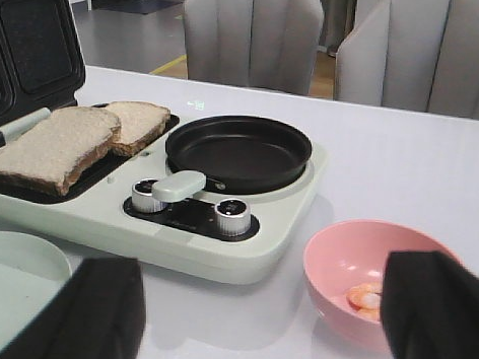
the bowl at (345, 257) offset left or right of the fingertips	Right 7.9 cm
approach-axis distance from the jaw tips to the bowl at (345, 257)	29.0 cm
